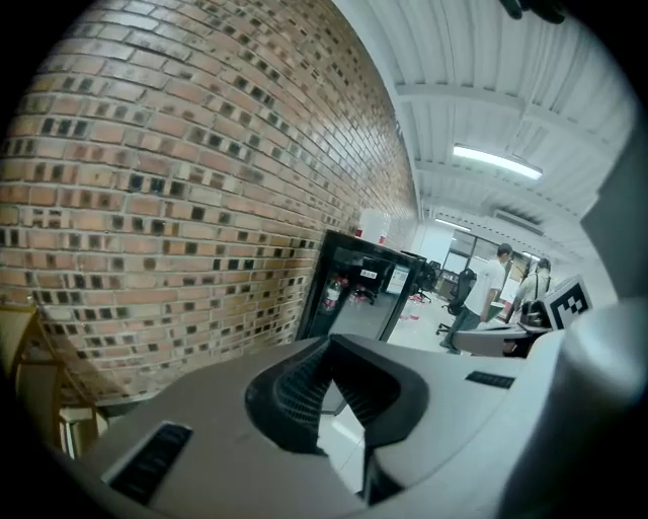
farther of the point at (294, 271) and the point at (193, 309)	The point at (294, 271).
depth reading for the point at (195, 229)	17 in.
Euclidean distance the point at (288, 272) to the point at (315, 275)	15 in.
the point at (453, 272) distance from viewpoint	176 in.
